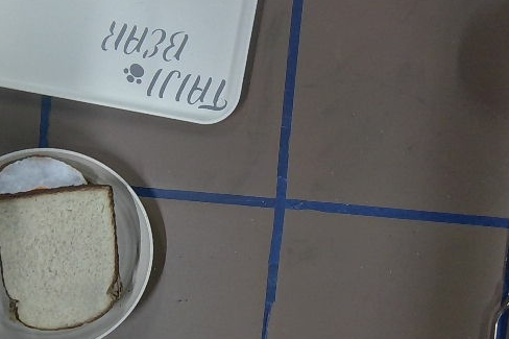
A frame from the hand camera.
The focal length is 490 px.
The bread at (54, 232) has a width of one hundred fifteen millimetres.
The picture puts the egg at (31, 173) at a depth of four hundred eighty-two millimetres.
